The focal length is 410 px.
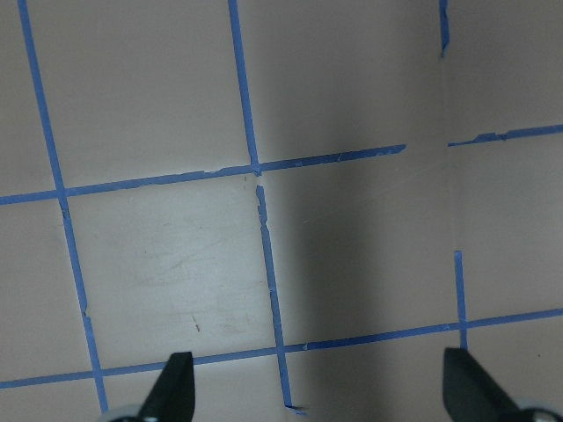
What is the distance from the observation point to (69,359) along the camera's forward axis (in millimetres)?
533

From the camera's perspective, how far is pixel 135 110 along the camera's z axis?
0.491 m

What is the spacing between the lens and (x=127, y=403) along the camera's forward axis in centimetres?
54.4

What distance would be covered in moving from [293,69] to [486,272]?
0.358 m

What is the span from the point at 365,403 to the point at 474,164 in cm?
34.6

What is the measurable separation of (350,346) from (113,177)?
37.3 cm

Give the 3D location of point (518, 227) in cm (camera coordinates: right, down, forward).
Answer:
(30.2, 1.9, 52.4)

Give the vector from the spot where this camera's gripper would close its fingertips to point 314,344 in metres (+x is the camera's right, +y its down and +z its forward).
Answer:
(0.028, 0.116, 0.379)

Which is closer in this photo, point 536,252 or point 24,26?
point 24,26

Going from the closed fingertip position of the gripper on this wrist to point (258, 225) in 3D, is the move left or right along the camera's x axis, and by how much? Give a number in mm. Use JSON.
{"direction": "left", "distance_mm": 45}

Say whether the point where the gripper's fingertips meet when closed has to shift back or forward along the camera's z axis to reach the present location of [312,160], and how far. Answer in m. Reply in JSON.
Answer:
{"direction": "forward", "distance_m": 0.345}

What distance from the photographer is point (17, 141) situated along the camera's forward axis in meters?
0.492

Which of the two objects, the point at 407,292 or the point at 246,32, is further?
the point at 407,292

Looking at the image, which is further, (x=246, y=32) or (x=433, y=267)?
(x=433, y=267)

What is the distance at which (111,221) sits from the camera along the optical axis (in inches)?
20.05

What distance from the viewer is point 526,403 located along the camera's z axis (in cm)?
55.9

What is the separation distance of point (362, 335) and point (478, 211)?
0.719 ft

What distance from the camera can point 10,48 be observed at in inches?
18.78

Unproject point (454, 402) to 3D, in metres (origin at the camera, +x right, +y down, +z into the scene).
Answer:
(0.057, 0.063, 0.136)

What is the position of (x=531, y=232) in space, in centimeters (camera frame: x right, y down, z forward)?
(32.0, 2.6, 52.6)

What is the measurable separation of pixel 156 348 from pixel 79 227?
0.604 feet

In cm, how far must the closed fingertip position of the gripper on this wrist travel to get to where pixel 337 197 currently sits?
36.4

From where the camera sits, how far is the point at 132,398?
1.781ft

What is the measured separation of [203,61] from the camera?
0.485 m

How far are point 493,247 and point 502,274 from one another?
40mm
